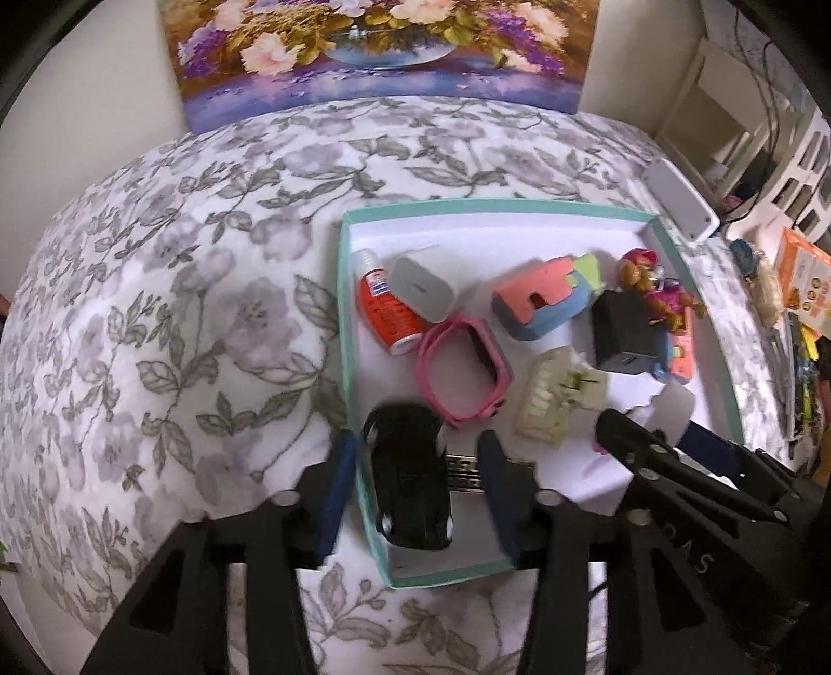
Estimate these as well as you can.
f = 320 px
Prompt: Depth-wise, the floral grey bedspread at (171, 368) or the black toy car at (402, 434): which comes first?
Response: black toy car

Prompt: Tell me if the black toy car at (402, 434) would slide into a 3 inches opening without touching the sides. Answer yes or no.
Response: Yes

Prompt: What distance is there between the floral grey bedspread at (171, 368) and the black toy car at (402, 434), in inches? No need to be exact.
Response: 7

